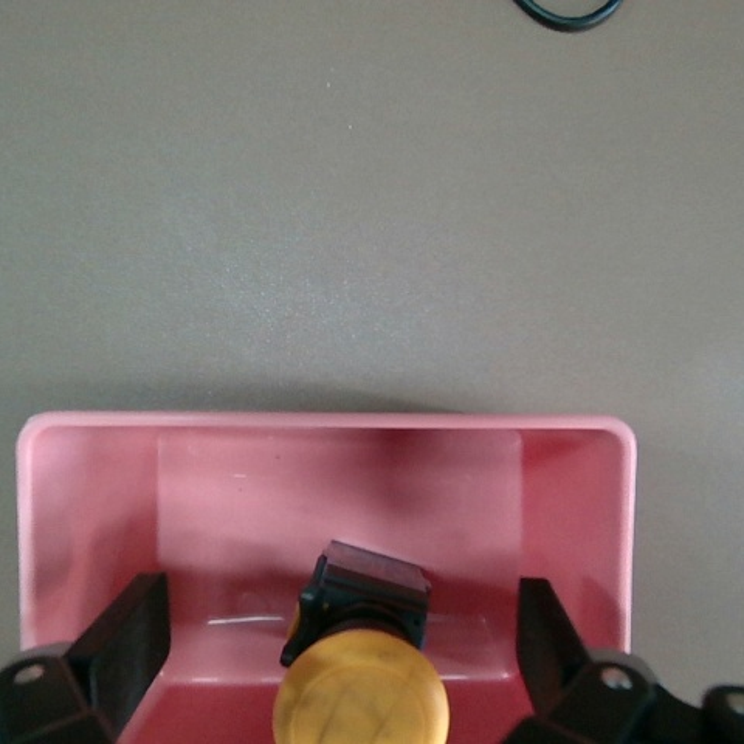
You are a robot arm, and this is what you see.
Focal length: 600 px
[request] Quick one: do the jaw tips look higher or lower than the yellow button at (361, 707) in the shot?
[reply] Higher.
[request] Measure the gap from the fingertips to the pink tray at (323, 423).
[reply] 1.9 inches.
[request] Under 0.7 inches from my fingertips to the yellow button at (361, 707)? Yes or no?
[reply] No.
